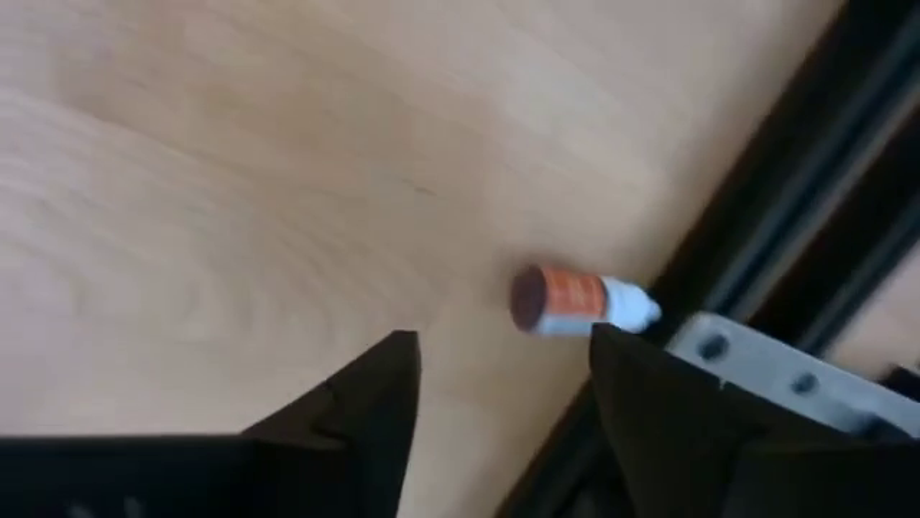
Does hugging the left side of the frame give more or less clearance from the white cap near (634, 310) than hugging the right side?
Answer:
More
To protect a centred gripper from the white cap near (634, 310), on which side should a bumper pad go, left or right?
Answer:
Right
